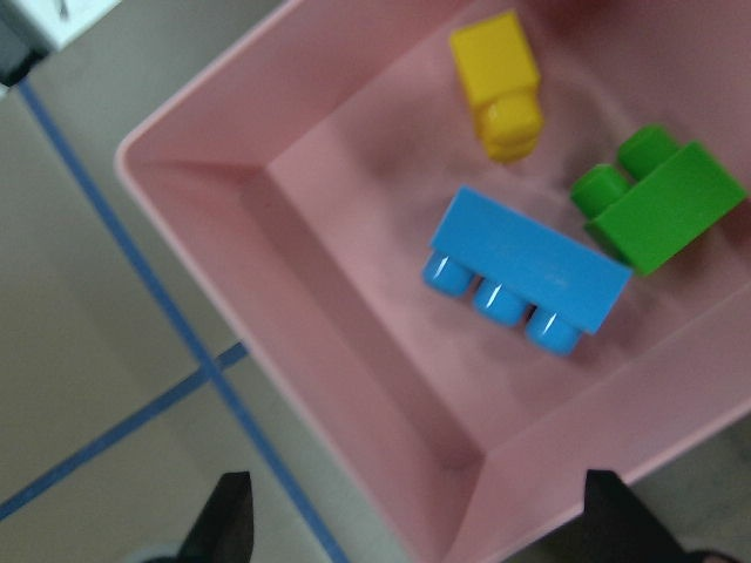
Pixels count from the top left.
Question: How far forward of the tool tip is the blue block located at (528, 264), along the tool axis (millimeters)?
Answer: I'd say 130 mm.

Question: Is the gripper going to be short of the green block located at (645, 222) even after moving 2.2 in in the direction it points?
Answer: yes

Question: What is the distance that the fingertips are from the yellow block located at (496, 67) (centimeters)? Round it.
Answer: Estimated at 19 cm.

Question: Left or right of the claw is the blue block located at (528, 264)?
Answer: Pretty sure it's right.

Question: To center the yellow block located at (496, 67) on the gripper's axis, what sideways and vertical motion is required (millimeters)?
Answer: The gripper should go 43 mm right and 149 mm up.

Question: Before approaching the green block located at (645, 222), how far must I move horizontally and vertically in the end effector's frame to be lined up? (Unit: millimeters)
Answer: Aligning the claw with the green block located at (645, 222) in gripper coordinates takes 121 mm right and 75 mm up.

